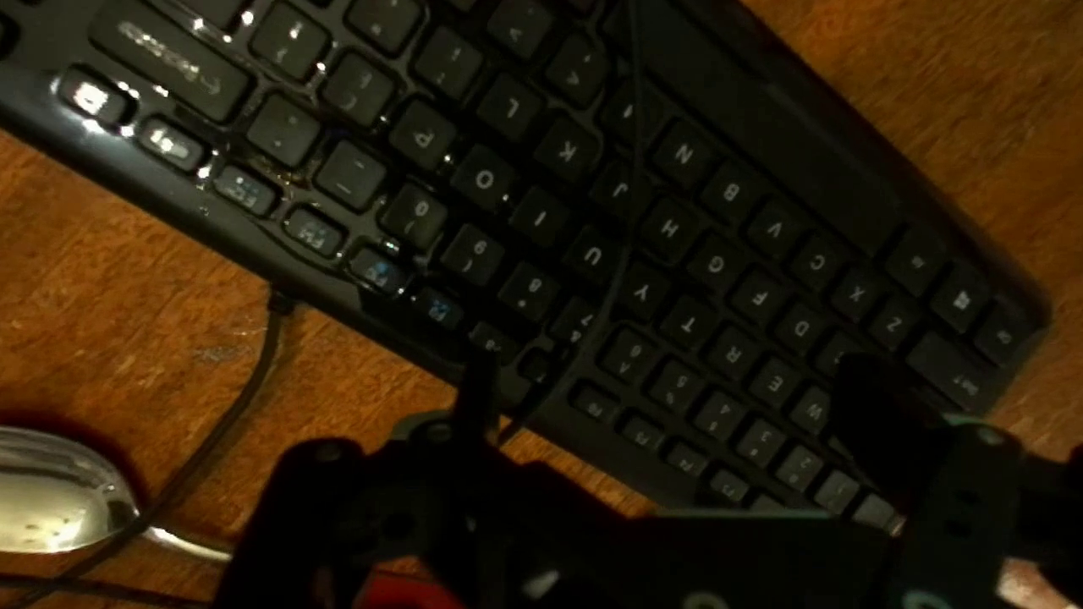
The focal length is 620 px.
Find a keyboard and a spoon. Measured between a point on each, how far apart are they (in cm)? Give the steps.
Keyboard: pixel (744, 338), depth ≈ 19.4 cm
Spoon: pixel (58, 490), depth ≈ 18.0 cm
Difference across the image ≈ 20.8 cm
Depth difference = 19.4 − 18.0 = 1.4 cm
Total distance = √(difference across the image² + depth difference²) = √(20.8² + 1.4²) = 20.8 cm
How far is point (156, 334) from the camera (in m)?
0.187
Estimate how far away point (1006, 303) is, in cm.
21.1
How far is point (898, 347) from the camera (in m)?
0.207
